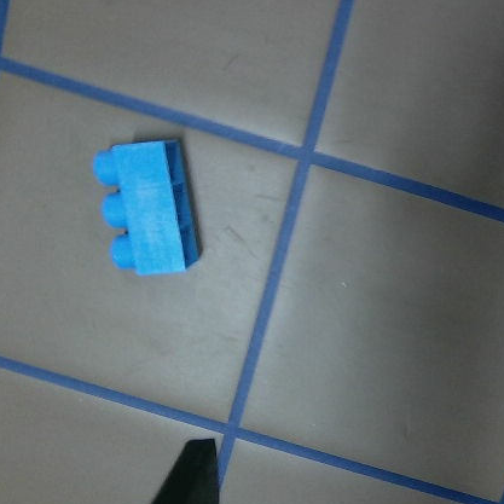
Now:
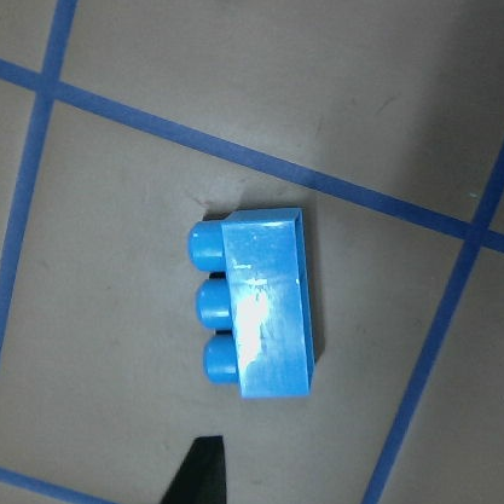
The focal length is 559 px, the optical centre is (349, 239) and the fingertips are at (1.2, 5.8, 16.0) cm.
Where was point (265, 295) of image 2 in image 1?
[147, 200]
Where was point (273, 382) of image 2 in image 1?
[158, 262]
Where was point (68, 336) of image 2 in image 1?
[17, 243]
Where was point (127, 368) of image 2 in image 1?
[59, 265]
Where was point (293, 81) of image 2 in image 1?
[163, 49]
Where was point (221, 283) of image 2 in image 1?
[119, 194]
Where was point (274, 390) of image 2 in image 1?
[160, 269]
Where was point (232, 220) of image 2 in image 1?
[121, 145]
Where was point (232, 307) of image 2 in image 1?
[125, 209]
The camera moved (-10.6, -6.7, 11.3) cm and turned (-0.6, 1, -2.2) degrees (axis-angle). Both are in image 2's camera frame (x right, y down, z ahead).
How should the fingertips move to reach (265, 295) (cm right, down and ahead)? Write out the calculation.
Same point in image 1: (147, 200)
Lens distortion: small
With the camera's turn undone = (147, 200) rotated by (0.6, -1, 2.2) degrees = (137, 186)
Shift in x = 137 - 265 = -128 px
Pixels from centre = 137 - 349 = -212 px
Depth = (focal length * move right - pixels from centre * move ahead) / shift = (559 * (-10.6) - (-212) * 11.3) / (-128) = (-5925.4 - (-2395.6)) / (-128) = -3529.8 / (-128) = 27.6 cm
Right of the camera = (x - centre x) * depth / focal length = (265 - 349) * 27.6 / 559 = -4.1 cm
Down from the camera = (y - centre y) * depth / focal length = (295 - 239) * 27.6 / 559 = 2.8 cm
Offset = (right, down, depth) - fingertips = (-4.1, 2.8, 27.6) - (1.2, 5.8, 16.0) = (-5.3, -3.0, 11.6) cm
If I closed now, would that point be between the fingertips? no
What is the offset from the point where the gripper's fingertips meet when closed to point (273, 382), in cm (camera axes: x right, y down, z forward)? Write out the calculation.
Same point in image 1: (158, 262)
Lens distortion: small
With the camera's turn undone = (158, 262) rotated by (0.6, -1, 2.2) degrees = (146, 249)
Shift in y = 249 - 382 = -133 px
Pixels from centre = 249 - 239 = 10 px
Depth = (focal length * move down - pixels from centre * move ahead) / shift = (559 * (-6.7) - 10 * 11.3) / (-133) = (-3745.3 - 113) / (-133) = -3858.3 / (-133) = 29.0 cm
Right of the camera = (x - centre x) * depth / focal length = (273 - 349) * 29.0 / 559 = -3.9 cm
Down from the camera = (y - centre y) * depth / focal length = (382 - 239) * 29.0 / 559 = 7.4 cm
Offset = (right, down, depth) - fingertips = (-3.9, 7.4, 29.0) - (1.2, 5.8, 16.0) = (-5.1, 1.6, 13.0) cm
If I closed now, would that point be between the fingertips? no
